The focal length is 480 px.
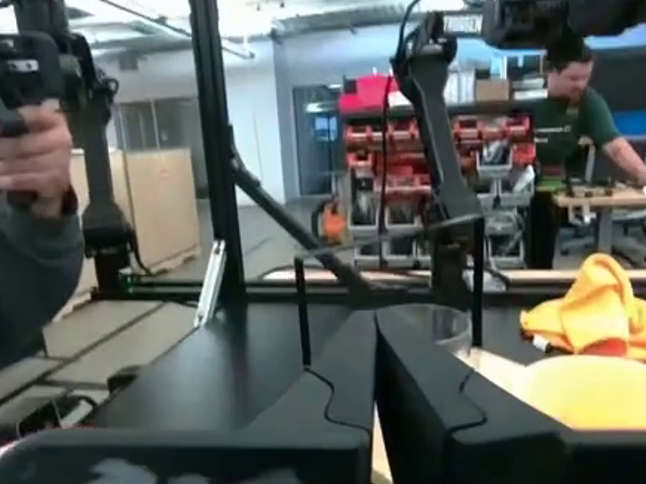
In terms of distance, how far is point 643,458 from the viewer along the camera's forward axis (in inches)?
1.34

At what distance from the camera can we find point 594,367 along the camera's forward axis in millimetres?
244

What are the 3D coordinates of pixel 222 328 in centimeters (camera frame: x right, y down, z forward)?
(-14.5, 12.5, 68.7)

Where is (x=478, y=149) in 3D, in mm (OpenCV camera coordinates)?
(730, -434, 2242)

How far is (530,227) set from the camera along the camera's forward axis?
245.7cm

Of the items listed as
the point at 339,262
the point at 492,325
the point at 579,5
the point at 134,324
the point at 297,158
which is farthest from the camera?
the point at 297,158

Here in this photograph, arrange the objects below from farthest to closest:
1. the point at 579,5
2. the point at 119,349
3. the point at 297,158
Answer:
1. the point at 297,158
2. the point at 119,349
3. the point at 579,5

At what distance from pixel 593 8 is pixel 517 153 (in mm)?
1989

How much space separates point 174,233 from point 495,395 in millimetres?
3804

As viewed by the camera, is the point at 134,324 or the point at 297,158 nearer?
the point at 134,324

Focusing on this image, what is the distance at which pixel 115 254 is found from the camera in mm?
847

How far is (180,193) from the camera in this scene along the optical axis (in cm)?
370.9

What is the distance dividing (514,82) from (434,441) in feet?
8.029

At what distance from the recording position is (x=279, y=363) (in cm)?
56.8

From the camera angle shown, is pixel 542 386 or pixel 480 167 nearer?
pixel 542 386

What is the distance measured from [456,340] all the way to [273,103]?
465.4cm

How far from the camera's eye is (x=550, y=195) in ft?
8.098

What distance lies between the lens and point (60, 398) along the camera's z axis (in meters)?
0.441

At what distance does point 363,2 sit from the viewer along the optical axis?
14.913 feet

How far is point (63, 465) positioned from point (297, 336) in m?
0.621

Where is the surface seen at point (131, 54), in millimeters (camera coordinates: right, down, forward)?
(-1831, -1796, 4582)

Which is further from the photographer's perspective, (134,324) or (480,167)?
(134,324)

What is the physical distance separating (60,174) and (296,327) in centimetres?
36.4
